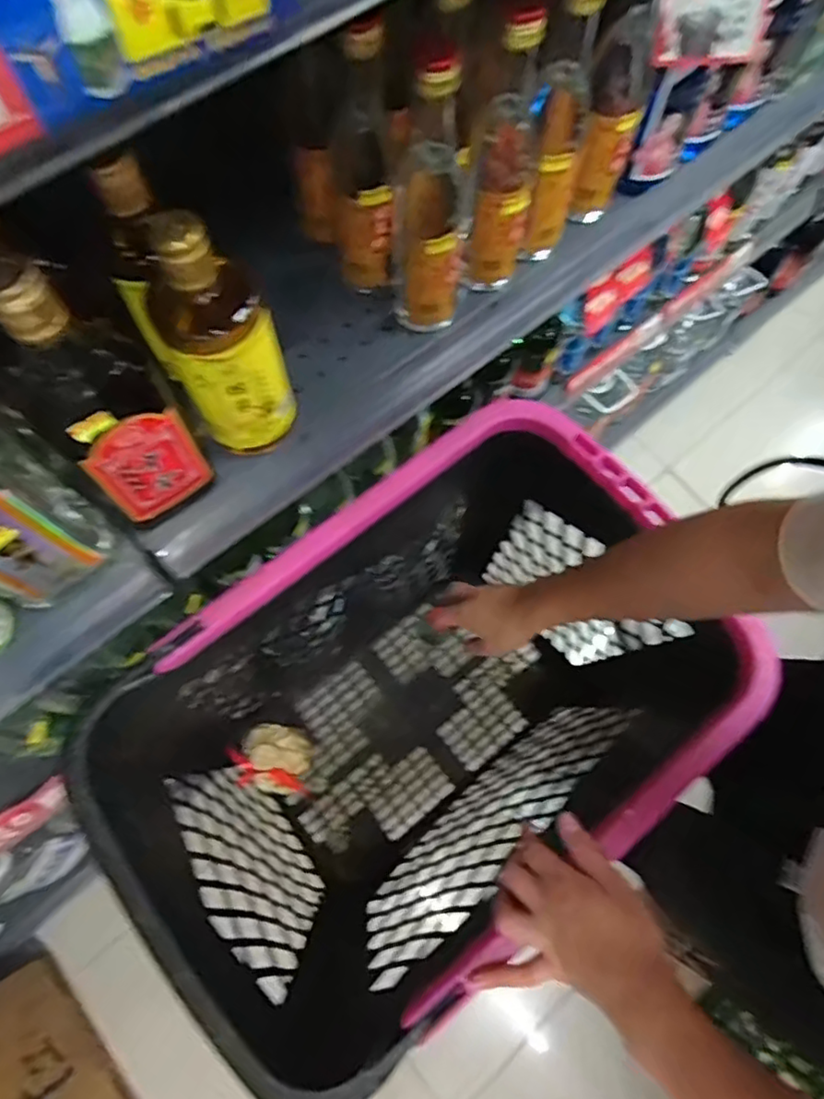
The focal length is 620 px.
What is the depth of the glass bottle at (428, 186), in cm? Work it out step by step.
Opposite edges: (430, 42), (428, 332)
True size ≈ 21.2 cm
Size in the image = √((430 − 428)² + (332 − 42)²) = 290 px
Distance = focal length × true size / size in the image = 620 × 21.2 / 290 = 45.3 cm
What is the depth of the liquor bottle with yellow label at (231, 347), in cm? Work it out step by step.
Opposite edges: (158, 212), (275, 445)
True size ≈ 17.4 cm
Size in the image = √((275 − 158)² + (445 − 212)²) = 261 px
Distance = focal length × true size / size in the image = 620 × 17.4 / 261 = 41.3 cm
